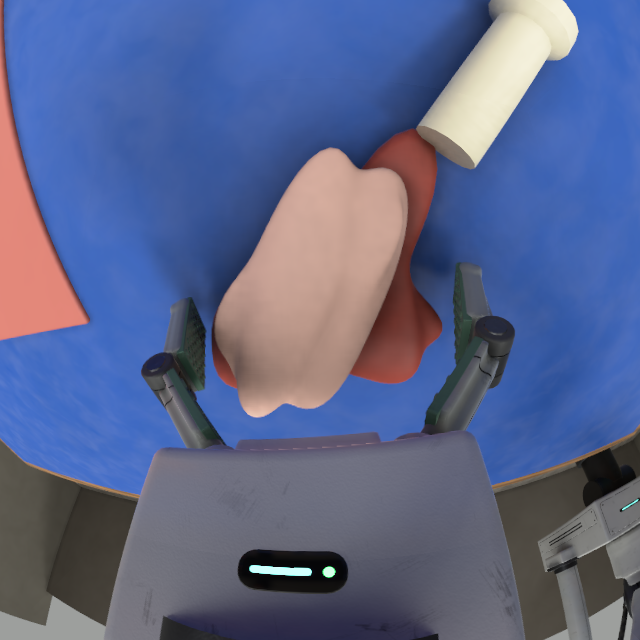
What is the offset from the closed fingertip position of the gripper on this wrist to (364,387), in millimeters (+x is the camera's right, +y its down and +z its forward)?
(31, 61, 62)

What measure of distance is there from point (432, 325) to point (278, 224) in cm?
8.8

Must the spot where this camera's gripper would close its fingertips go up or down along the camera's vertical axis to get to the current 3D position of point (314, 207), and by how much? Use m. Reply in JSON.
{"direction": "up", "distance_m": 0.029}

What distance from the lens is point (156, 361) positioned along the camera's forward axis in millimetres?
113

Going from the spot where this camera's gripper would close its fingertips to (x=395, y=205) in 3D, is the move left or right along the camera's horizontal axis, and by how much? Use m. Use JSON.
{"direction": "right", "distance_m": 0.026}

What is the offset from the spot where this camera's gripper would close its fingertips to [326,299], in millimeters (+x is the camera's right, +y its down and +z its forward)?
(1, 4, -43)

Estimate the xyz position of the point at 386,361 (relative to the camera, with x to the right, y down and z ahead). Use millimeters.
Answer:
(33, 21, 149)

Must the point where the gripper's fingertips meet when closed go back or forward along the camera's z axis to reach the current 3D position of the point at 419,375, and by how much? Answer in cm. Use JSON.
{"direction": "forward", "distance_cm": 5.5}

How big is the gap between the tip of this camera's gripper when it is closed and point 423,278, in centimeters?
5.9

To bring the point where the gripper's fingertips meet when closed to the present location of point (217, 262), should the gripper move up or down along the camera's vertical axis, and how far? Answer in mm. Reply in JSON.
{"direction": "up", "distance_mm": 20}

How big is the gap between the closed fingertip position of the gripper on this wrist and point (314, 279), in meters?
0.04

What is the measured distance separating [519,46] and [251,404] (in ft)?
0.64

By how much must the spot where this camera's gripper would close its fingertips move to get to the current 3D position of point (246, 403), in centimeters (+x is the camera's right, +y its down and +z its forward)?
(-3.6, 5.2, -1.8)

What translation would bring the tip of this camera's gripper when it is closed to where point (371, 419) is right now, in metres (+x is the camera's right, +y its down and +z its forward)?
(0.041, 0.094, 0.086)

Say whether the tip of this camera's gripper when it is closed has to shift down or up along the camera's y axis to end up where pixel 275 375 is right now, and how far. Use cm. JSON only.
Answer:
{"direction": "down", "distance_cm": 3.5}

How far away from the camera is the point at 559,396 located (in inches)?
9.30

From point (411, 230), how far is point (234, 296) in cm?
8.3

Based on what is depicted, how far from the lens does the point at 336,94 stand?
4.41 inches

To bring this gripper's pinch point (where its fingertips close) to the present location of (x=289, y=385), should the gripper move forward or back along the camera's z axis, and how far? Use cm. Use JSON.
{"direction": "back", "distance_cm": 2.5}

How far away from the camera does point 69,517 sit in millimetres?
2375
